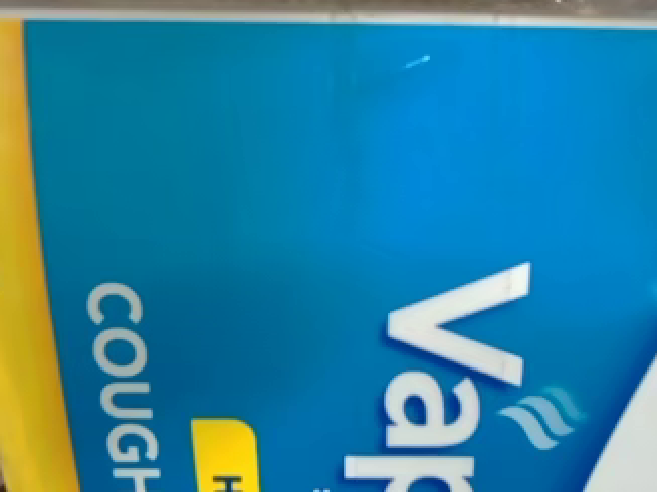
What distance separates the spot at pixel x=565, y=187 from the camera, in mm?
52 mm
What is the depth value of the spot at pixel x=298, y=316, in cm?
5.8 cm
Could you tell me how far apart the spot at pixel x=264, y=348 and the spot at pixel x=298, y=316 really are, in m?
0.004 m
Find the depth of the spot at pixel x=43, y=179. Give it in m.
0.056 m
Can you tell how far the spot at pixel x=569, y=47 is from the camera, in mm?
49 mm
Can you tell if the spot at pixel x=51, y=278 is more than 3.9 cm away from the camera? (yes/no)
yes
